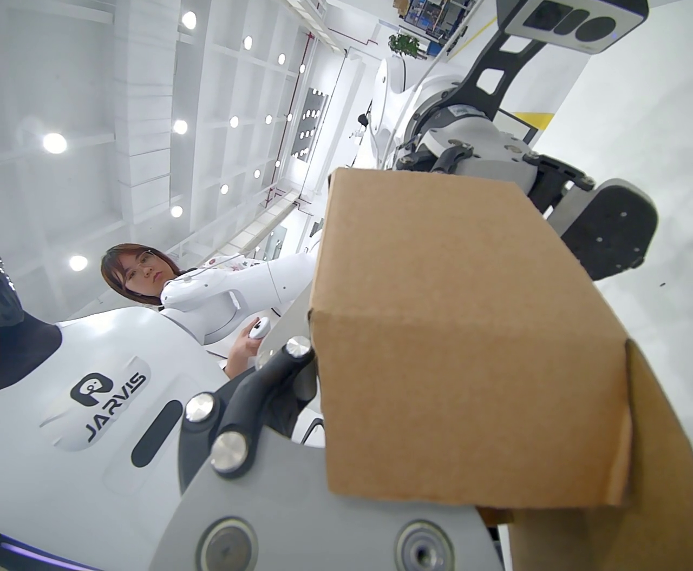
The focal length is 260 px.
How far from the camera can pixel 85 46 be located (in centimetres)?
250.5

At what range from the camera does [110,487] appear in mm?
204

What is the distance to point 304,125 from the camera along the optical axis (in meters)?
6.307

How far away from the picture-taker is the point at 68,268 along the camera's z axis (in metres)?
3.353

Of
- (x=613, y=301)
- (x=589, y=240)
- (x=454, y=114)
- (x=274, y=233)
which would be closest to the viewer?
(x=589, y=240)

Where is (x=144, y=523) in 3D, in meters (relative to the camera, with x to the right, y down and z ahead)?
(-0.191, 0.243, 0.214)

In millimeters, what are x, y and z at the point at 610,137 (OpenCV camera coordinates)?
(356, -179, 309)

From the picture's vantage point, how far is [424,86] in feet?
0.699

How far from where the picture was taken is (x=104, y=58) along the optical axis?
2759 mm

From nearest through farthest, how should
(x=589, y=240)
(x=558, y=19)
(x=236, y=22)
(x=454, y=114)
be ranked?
(x=558, y=19) → (x=589, y=240) → (x=454, y=114) → (x=236, y=22)

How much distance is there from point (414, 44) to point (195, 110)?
367.4 cm

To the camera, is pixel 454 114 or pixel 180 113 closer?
pixel 454 114

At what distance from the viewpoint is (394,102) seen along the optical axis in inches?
9.18

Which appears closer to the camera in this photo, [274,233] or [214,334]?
[214,334]

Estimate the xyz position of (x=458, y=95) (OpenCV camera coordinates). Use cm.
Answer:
(8.8, -13.5, 18.9)

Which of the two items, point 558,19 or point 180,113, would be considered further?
point 180,113

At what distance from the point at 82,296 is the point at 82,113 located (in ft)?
8.541

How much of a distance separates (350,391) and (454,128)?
0.630 feet

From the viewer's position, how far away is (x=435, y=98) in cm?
20.2

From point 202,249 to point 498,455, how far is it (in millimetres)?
6584

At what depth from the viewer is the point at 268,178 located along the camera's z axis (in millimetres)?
6771

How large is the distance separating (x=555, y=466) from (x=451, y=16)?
4.931 m

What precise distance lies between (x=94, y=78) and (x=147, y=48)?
0.765m
